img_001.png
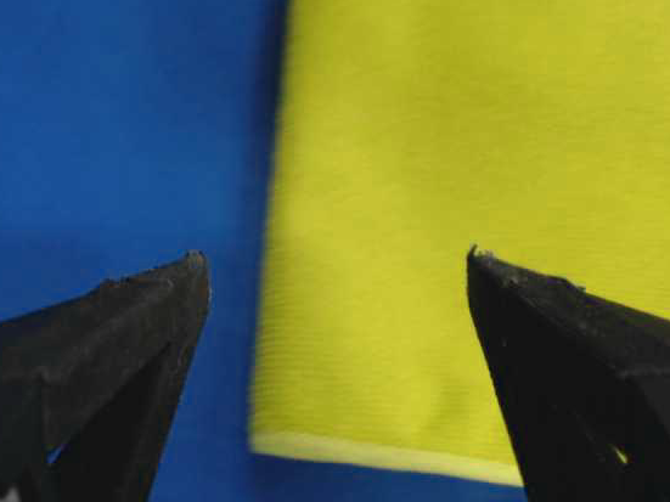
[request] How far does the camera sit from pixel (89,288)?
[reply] About 0.219 metres.
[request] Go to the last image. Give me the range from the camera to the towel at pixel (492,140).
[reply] About 0.240 metres.
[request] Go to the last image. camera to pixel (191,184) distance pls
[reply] About 0.229 metres.
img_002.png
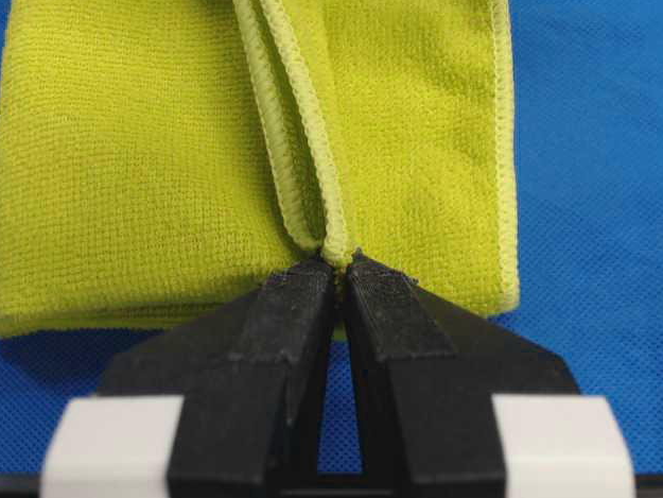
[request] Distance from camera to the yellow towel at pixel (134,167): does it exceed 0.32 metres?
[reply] No.
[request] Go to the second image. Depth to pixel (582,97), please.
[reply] About 0.185 metres.
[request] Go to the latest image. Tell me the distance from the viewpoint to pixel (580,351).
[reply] About 0.167 metres.
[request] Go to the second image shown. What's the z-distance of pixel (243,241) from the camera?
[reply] About 0.159 metres.
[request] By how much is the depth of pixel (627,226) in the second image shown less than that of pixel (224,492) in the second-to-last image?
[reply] 0.035 metres.
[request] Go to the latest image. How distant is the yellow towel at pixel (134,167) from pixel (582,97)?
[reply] About 0.121 metres.
